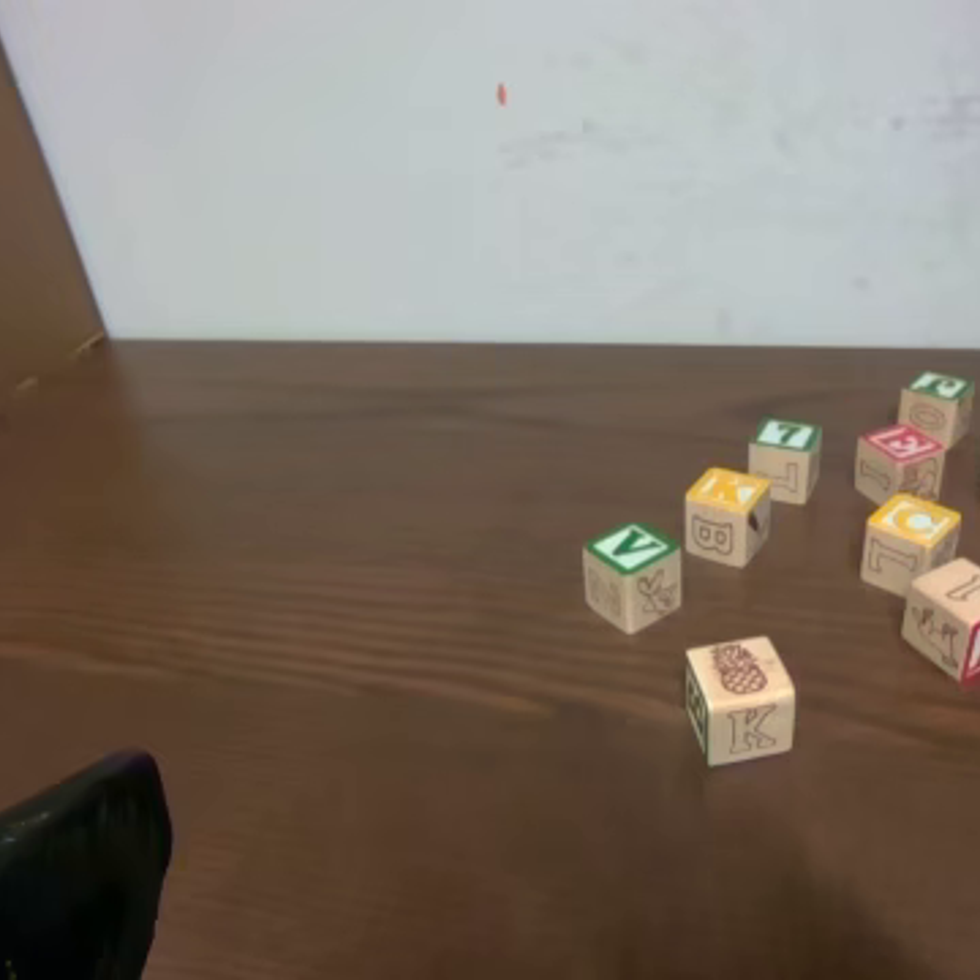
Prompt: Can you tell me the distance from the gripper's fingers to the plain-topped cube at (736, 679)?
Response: 210 mm

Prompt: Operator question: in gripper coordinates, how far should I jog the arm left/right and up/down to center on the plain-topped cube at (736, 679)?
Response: 50 mm to the right; 115 mm down

